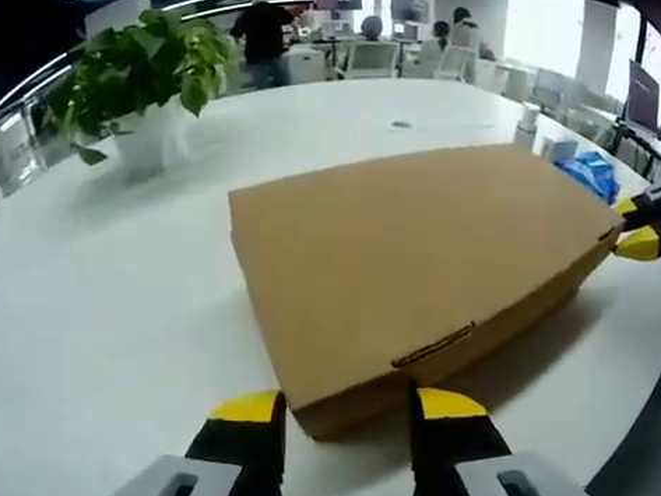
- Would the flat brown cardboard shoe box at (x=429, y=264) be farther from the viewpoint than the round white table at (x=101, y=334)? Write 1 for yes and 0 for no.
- 0
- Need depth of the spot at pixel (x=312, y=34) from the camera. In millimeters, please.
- I'd estimate 3043 mm.
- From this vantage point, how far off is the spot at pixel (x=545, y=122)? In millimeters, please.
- Depth: 708 mm.
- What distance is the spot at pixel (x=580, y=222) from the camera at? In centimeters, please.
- Maybe 15.9 cm.
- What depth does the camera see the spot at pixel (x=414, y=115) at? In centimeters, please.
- Roughly 62.1 cm.
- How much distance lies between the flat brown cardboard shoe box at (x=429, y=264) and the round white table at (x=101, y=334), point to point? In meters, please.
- roughly 0.289 m
